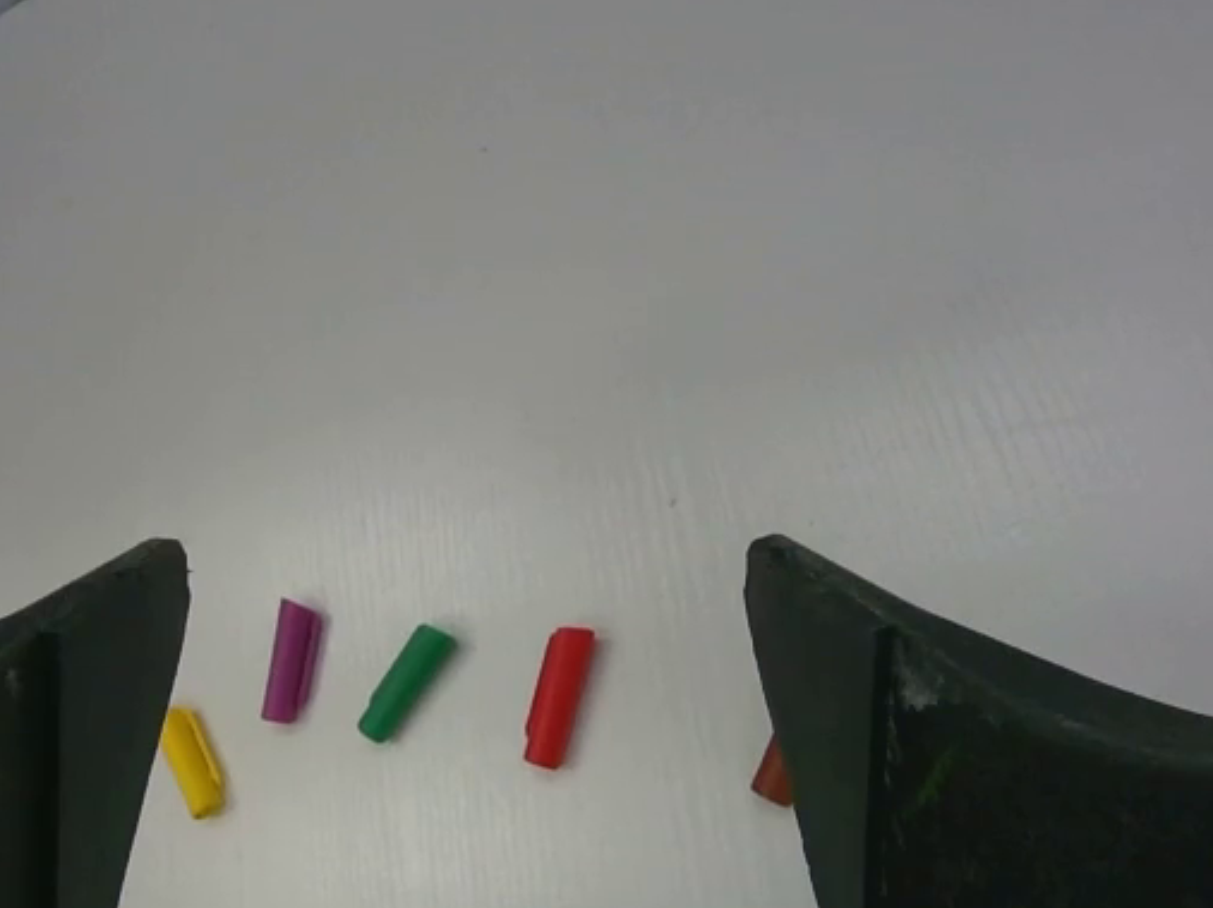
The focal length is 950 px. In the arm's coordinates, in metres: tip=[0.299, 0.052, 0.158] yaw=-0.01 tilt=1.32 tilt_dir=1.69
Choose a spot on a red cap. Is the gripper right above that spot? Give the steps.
Red cap: at (569, 650)
Where the gripper would land: (698, 686)
Error right in the image ~ -0.035 m
Error up in the image ~ 0.013 m
Image right, in the arm's axes = (cos(yaw), sin(yaw)) = (cos(-0.01), sin(-0.01)) = (1.000, -0.010)
Image up, in the arm's axes = (-sin(yaw), cos(yaw)) = (0.010, 1.000)
Move = error right * image right + error up * image up = -0.035 * (1.000, -0.010) + 0.013 * (0.010, 1.000) = (-0.035, 0.013) m
Target = tip + move = (0.299, 0.052) + (-0.035, 0.013) = (0.264, 0.065) m
Length of the move = sqrt((-0.035)**2 + 0.013**2) = 0.037 m
Lined up (within 0.02 m)? 0.037 >= 0.02, so no
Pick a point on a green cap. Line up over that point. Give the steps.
Green cap: at (432, 648)
Where the gripper would land: (698, 686)
Error right in the image ~ -0.080 m
Error up in the image ~ 0.017 m
Image right, in the arm's axes = (cos(yaw), sin(yaw)) = (cos(-0.01), sin(-0.01)) = (1.000, -0.010)
Image up, in the arm's axes = (-sin(yaw), cos(yaw)) = (0.010, 1.000)
Move = error right * image right + error up * image up = -0.080 * (1.000, -0.010) + 0.017 * (0.010, 1.000) = (-0.080, 0.018) m
Target = tip + move = (0.299, 0.052) + (-0.080, 0.018) = (0.219, 0.070) m
Length of the move = sqrt((-0.080)**2 + 0.018**2) = 0.082 m
Lined up before moving (within 0.02 m)? 0.082 >= 0.02, so no
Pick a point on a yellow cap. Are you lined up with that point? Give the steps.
Yellow cap: at (185, 746)
Where the gripper would land: (698, 686)
Error right in the image ~ -0.179 m
Error up in the image ~ -0.009 m
Image right, in the arm's axes = (cos(yaw), sin(yaw)) = (cos(-0.01), sin(-0.01)) = (1.000, -0.010)
Image up, in the arm's axes = (-sin(yaw), cos(yaw)) = (0.010, 1.000)
Move = error right * image right + error up * image up = -0.179 * (1.000, -0.010) + (-0.009) * (0.010, 1.000) = (-0.179, -0.007) m
Target = tip + move = (0.299, 0.052) + (-0.179, -0.007) = (0.120, 0.045) m
Length of the move = sqrt((-0.179)**2 + (-0.007)**2) = 0.179 m
Lined up (within 0.02 m)? 0.179 >= 0.02, so no
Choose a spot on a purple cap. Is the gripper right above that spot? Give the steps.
Purple cap: at (298, 626)
Where the gripper would land: (698, 686)
Error right in the image ~ -0.133 m
Error up in the image ~ 0.029 m
Image right, in the arm's axes = (cos(yaw), sin(yaw)) = (cos(-0.01), sin(-0.01)) = (1.000, -0.010)
Image up, in the arm's axes = (-sin(yaw), cos(yaw)) = (0.010, 1.000)
Move = error right * image right + error up * image up = -0.133 * (1.000, -0.010) + 0.029 * (0.010, 1.000) = (-0.133, 0.030) m
Target = tip + move = (0.299, 0.052) + (-0.133, 0.030) = (0.166, 0.082) m
Length of the move = sqrt((-0.133)**2 + 0.030**2) = 0.136 m
Lined up (within 0.02 m)? 0.136 >= 0.02, so no
